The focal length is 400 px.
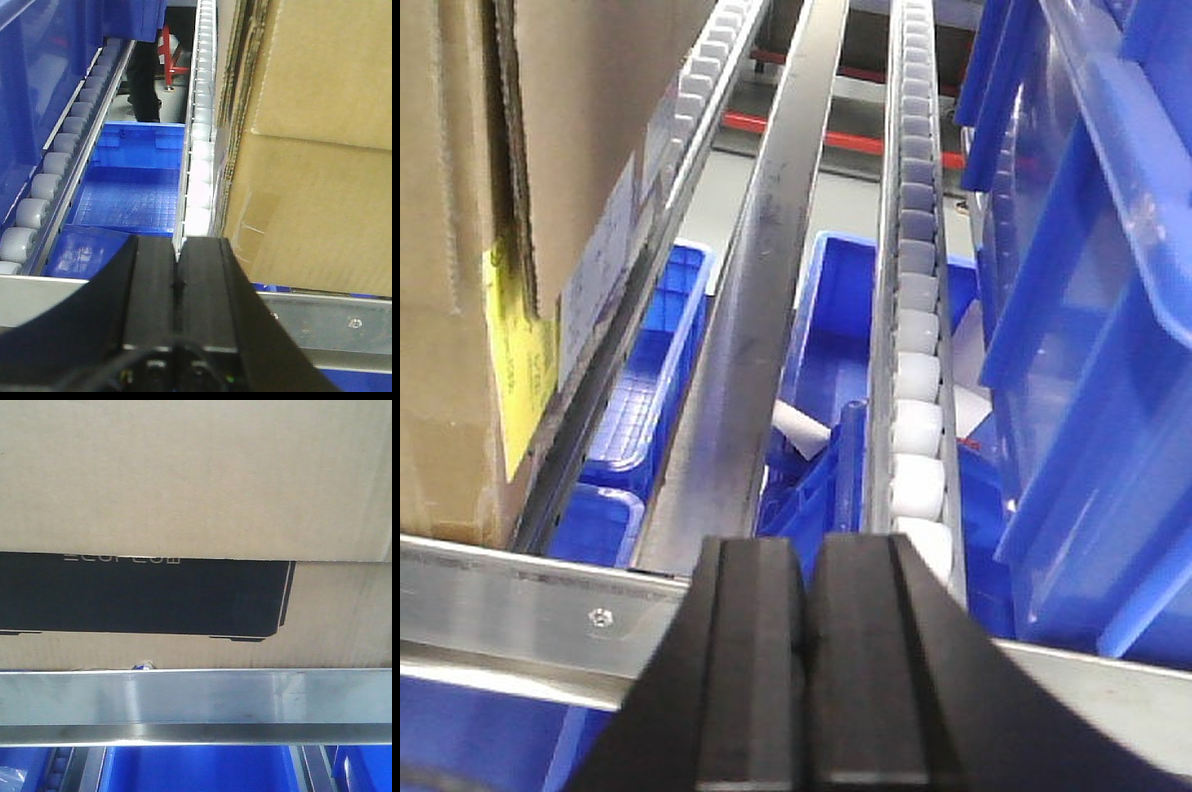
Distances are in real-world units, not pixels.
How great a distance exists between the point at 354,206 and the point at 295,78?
0.09 meters

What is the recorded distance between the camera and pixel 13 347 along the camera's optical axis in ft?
0.20

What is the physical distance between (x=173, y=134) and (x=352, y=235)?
85.0cm

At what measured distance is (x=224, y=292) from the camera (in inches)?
3.43

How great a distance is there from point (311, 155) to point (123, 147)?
92.4 centimetres

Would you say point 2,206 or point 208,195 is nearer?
point 2,206

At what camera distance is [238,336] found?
0.243 feet

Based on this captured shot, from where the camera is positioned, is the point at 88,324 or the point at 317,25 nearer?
the point at 88,324

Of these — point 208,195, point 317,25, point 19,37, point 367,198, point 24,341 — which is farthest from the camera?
point 208,195

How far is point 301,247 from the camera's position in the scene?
262 millimetres

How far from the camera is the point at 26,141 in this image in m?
0.33

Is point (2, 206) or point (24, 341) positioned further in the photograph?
point (2, 206)

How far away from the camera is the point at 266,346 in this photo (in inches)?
2.82

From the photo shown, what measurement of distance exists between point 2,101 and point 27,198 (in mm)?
94

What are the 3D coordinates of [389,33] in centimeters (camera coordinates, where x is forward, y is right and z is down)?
(17.0, 7.9, -6.7)

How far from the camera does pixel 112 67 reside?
1.845 feet

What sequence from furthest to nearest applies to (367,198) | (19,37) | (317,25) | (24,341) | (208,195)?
(208,195), (19,37), (367,198), (317,25), (24,341)

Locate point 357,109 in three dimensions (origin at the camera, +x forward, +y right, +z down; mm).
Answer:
(191, 74, -40)

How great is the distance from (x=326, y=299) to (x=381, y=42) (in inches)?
7.23

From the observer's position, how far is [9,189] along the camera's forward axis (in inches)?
12.17

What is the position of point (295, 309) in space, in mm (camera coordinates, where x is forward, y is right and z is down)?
(297, 71, 81)

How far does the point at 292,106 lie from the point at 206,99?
35.1 cm

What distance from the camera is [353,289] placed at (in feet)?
0.94
